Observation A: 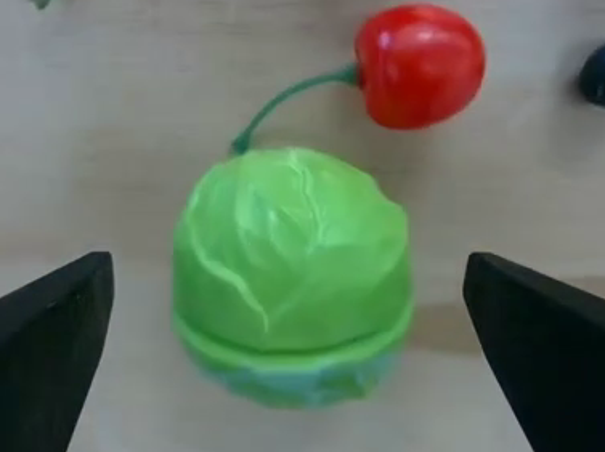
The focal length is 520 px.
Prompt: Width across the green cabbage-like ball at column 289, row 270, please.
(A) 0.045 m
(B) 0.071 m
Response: A

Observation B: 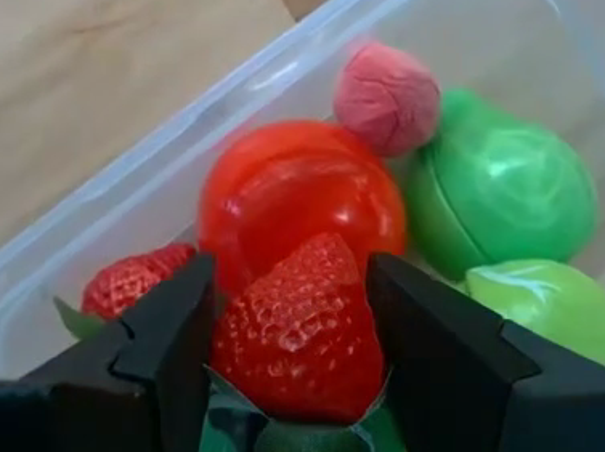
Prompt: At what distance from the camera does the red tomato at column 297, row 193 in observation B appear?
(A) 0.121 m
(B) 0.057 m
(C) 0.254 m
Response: A

